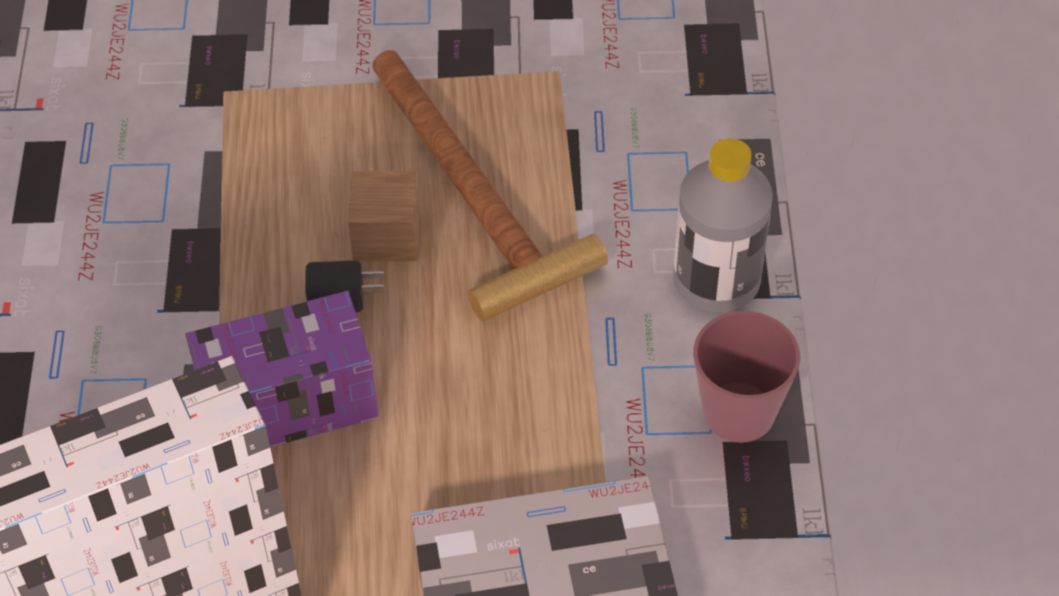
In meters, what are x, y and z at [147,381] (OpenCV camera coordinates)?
(-0.289, 0.063, 1.524)

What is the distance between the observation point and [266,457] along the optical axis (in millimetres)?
1189

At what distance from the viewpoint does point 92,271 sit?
1.586m

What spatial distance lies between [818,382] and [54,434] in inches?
62.63

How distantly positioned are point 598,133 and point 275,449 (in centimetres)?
39.1

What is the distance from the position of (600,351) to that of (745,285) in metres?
0.121

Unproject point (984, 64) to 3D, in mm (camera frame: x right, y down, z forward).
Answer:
(662, -339, 2937)

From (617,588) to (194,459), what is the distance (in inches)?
13.68

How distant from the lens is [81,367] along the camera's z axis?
1.532m

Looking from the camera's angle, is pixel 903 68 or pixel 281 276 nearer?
pixel 281 276

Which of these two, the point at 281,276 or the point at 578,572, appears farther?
the point at 281,276

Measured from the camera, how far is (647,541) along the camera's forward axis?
54.88 inches

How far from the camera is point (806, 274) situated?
2715 millimetres

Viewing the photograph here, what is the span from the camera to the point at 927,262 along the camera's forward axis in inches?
107.28

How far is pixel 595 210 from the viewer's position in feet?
5.307

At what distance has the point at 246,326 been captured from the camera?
145.8 cm
